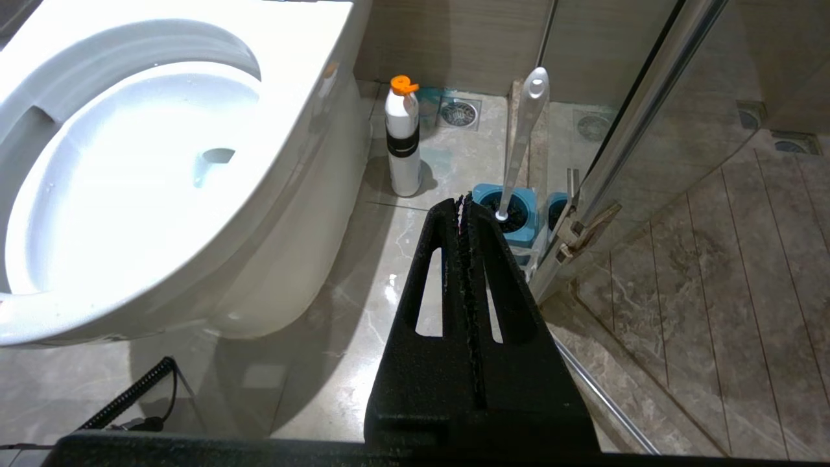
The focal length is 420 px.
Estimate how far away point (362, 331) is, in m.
0.734
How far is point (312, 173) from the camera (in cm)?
58.8
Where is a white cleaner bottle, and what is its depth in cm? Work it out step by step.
Location: (402, 102)
Endpoints: (386, 136), (419, 135)
Size in the image = sqrt((419 - 386)**2 + (136 - 135)**2) = 33 px
Actual size ~ 5.6 cm
Distance = focal length * actual size / size in the image = 420 * 5.6 / 33 = 71.3 cm
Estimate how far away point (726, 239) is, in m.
0.785
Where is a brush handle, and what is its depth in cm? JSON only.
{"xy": [537, 83], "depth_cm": 40.5}
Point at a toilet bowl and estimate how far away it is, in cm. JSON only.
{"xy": [185, 127], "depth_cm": 62.2}
